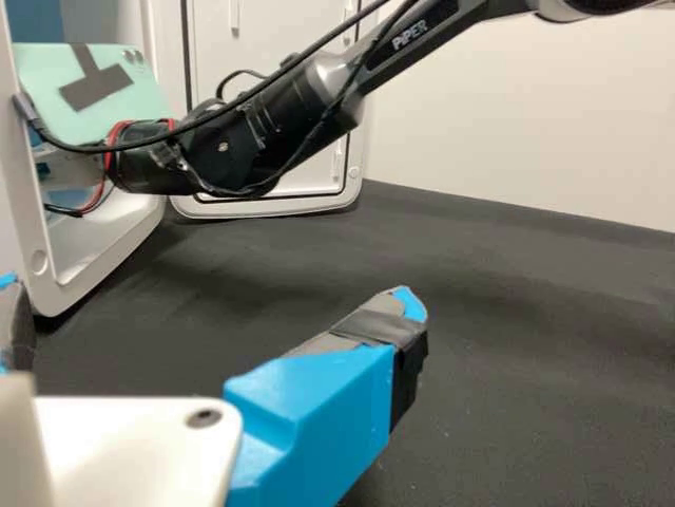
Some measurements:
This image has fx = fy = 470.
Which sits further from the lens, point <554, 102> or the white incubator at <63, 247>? Point <554, 102>.
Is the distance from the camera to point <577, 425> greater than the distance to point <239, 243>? No.
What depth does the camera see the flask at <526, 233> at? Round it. I don't see a flask.
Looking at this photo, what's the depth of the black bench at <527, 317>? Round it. Roughly 0.45 metres.
